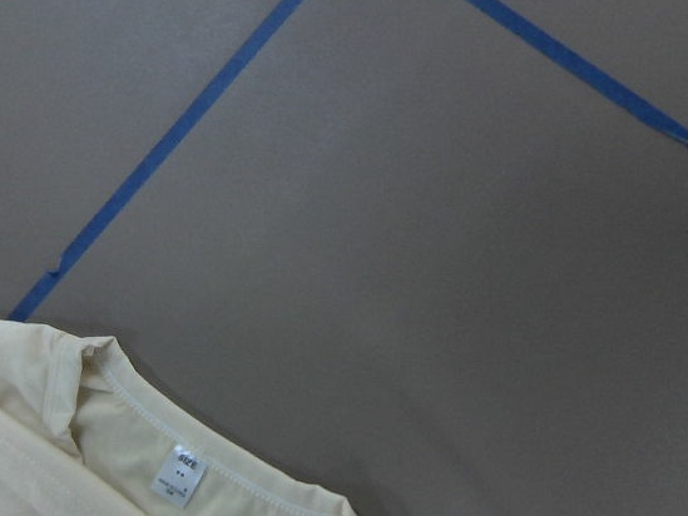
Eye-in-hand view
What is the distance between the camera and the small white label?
0.296 meters
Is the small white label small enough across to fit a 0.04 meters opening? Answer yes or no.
yes
